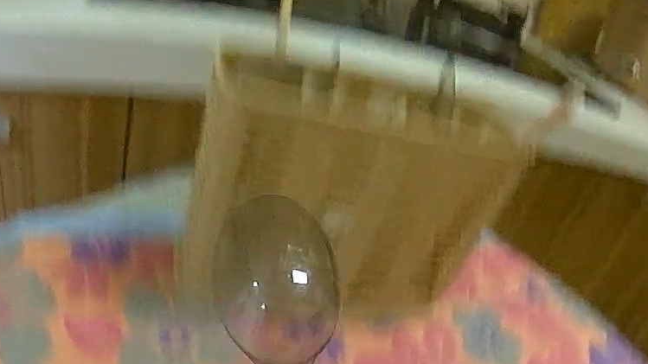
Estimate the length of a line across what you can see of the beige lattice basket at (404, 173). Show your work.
Actual span ≈ 15.3 cm
Edge pixels: (366, 313), (382, 78)
Span in pixels = √((382 - 366)² + (313 - 78)²) = 236 px
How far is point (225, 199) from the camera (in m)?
0.28
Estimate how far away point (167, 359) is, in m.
0.29
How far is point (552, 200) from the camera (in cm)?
65.5
